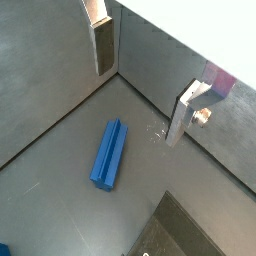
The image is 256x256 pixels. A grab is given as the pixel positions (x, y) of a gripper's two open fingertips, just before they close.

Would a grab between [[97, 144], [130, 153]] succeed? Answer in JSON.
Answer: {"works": true}

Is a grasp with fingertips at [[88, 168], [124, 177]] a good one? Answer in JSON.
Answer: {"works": true}

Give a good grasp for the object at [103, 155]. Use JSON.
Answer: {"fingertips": [[95, 151], [127, 161]]}

